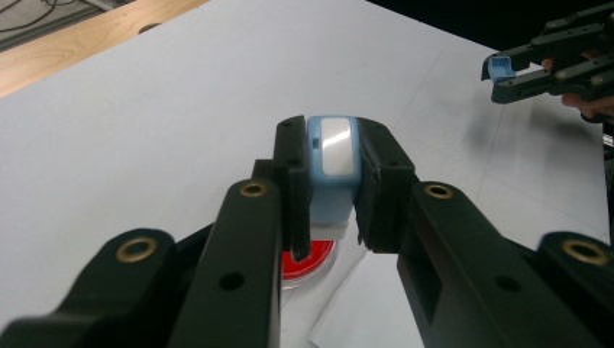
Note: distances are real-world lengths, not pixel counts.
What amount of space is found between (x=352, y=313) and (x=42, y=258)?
194mm

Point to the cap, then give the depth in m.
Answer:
(500, 67), 0.275 m

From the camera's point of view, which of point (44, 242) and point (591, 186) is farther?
point (591, 186)

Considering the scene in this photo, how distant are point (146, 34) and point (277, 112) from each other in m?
0.183

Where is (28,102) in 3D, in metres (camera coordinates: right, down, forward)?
(-0.235, -0.060, 0.262)

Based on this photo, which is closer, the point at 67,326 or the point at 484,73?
the point at 67,326

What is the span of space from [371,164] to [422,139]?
0.238 metres

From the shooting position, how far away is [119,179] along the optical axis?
232 millimetres

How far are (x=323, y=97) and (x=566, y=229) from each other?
24.4cm

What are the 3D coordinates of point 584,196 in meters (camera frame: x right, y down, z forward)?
(0.255, 0.021, 0.287)

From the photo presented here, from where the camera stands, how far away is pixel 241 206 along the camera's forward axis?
7.3 cm

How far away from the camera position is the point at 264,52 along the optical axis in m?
0.357

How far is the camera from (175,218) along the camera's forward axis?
22.0 centimetres

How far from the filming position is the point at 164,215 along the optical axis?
22.0 centimetres

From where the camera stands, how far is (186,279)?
0.068 meters

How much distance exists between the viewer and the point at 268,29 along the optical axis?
1.273ft

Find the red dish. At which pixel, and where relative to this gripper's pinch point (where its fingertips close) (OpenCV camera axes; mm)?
(316, 261), offset (1, 60, 92)

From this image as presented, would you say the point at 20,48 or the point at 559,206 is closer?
the point at 559,206

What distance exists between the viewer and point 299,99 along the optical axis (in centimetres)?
31.6
